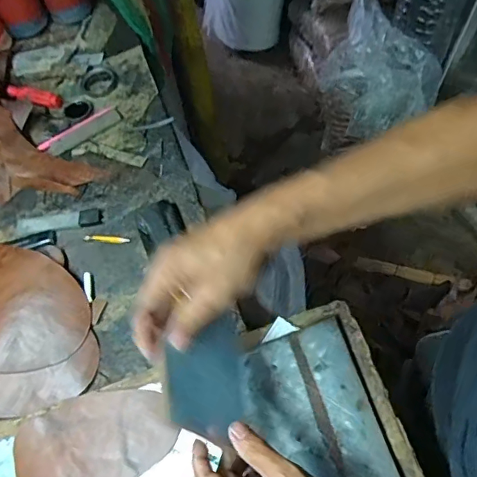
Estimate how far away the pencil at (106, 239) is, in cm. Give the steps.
Edges: (83, 238), (130, 241)
True span across the line of sight ≈ 5.9 cm
Span in the image = √((130 - 83)² + (241 - 238)²) = 47 px
Focal length ≈ 480 px
Depth = focal length × true span / span in the image = 480 × 5.9 / 47 = 60.3 cm
